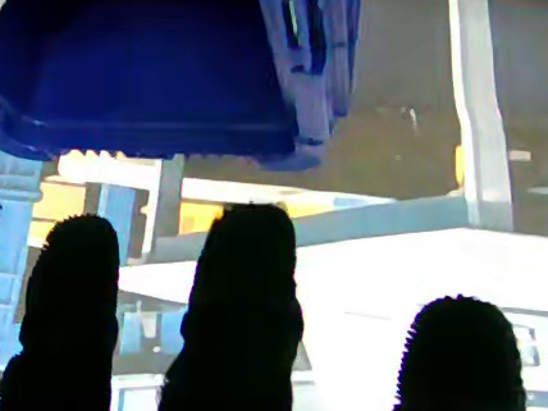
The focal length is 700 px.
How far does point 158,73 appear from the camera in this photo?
0.420 meters

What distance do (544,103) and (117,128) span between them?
0.267 meters

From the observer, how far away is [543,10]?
1.692 feet

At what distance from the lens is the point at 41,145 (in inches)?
15.94

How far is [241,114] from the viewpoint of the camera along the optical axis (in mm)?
407

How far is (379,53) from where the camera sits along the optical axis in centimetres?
49.5

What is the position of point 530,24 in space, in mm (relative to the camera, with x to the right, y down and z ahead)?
(155, -117, 524)

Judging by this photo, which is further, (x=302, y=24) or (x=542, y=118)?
(x=542, y=118)

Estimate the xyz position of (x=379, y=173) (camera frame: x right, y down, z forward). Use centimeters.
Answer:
(5.8, -2.0, 46.4)

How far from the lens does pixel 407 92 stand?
490 mm

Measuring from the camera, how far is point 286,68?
0.307 metres

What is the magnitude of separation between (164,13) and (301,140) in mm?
137

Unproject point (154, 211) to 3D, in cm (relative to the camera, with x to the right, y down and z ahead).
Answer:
(-6.9, 0.4, 41.4)

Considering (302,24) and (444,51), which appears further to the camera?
(444,51)

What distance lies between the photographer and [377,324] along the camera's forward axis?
1.346 ft

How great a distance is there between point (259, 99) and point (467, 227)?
141 millimetres

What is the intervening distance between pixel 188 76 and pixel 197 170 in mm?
57

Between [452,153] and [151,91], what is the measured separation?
0.186 metres

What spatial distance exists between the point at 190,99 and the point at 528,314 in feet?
0.700

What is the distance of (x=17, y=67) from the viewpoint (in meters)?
0.396
